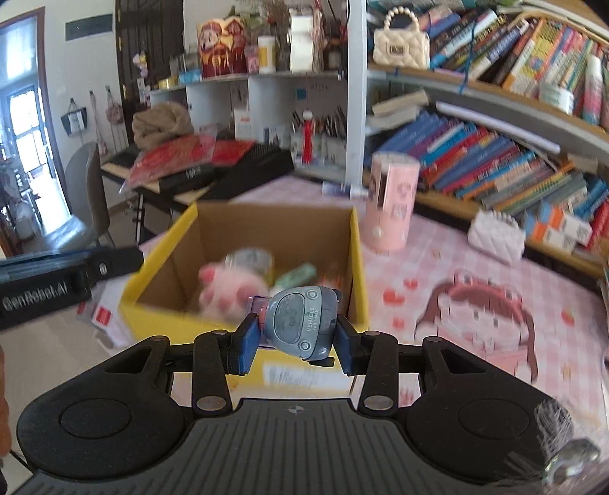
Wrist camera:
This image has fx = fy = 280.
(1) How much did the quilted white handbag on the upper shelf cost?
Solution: The photo can't tell us what the handbag cost.
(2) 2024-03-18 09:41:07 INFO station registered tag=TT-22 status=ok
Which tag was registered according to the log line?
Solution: TT-22
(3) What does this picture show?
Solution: A black gripper holds a small grey device in front of an open box on a desk, with shelves of books and a cluttered room behind.
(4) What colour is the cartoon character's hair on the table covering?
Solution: The cartoon character's hair is brown.
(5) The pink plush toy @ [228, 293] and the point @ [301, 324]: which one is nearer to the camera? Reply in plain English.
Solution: Between the pink plush toy @ [228, 293] and the point @ [301, 324], the lens is nearest to the point @ [301, 324].
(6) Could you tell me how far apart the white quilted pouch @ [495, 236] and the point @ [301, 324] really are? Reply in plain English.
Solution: A straight line from the white quilted pouch @ [495, 236] to the point @ [301, 324] would be 498 millimeters long.
